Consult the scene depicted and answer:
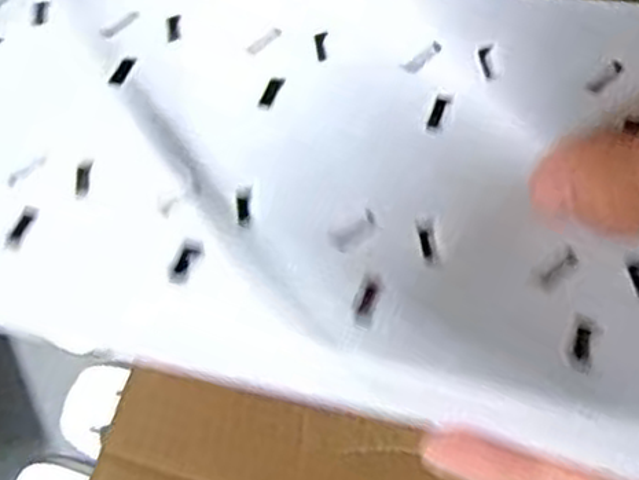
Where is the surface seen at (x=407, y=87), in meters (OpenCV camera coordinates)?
(0.021, -0.036, 0.229)

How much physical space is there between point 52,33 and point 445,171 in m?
0.122

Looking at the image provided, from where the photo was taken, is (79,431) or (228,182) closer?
(228,182)

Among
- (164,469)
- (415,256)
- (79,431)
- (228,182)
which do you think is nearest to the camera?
(415,256)

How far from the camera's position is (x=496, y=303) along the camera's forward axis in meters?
0.193

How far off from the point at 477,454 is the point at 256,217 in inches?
2.74

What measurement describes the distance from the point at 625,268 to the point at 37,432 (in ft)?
0.986

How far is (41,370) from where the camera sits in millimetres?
416

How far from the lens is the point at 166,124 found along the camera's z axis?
0.783 feet

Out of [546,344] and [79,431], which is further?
[79,431]

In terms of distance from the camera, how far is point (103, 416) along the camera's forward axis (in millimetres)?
391

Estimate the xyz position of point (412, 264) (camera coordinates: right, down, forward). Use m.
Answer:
(0.019, 0.005, 0.201)

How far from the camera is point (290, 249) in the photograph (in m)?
0.209

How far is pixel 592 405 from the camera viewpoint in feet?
0.577

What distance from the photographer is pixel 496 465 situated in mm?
191

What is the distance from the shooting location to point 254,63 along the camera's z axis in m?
0.244

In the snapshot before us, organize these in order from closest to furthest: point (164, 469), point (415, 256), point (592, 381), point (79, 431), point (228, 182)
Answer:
point (592, 381) → point (415, 256) → point (228, 182) → point (164, 469) → point (79, 431)

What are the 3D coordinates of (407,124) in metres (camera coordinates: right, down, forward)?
(0.020, -0.027, 0.223)

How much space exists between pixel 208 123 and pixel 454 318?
82mm

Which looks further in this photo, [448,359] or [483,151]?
[483,151]

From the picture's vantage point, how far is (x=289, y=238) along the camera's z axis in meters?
0.211

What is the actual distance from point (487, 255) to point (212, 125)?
7.7 centimetres

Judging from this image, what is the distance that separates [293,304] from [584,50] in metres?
0.091
